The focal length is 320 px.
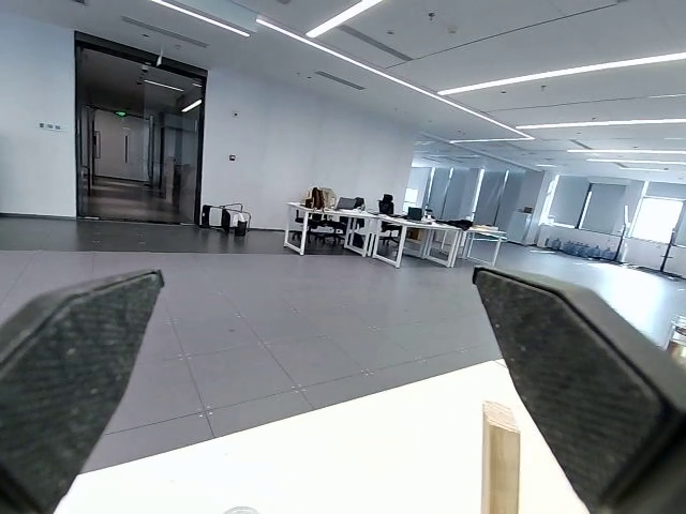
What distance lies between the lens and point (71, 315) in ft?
0.20

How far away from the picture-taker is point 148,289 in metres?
0.09

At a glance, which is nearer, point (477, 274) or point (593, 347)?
point (593, 347)

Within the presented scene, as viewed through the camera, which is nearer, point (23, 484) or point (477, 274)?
point (23, 484)

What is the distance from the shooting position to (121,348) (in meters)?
0.08

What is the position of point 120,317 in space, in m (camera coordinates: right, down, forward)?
(-0.053, 0.011, 0.078)

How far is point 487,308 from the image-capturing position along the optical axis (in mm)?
90

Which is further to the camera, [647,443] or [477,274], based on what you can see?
[477,274]

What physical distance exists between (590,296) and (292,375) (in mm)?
1935

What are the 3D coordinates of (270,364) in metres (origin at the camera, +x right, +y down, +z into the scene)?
(-0.436, 0.558, 1.952)

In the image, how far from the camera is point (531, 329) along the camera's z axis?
7.0 cm

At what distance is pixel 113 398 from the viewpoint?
0.245 feet

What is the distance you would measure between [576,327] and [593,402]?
0.042 ft

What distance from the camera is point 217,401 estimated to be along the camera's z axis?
1.57 meters

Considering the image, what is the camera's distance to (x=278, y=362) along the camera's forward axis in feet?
6.53

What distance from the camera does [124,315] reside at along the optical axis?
0.261 ft

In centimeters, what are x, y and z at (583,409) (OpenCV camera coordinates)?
(4.2, 2.4, 5.7)

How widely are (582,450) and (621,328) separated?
23 mm

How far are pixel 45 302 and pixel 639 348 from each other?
10.2 centimetres
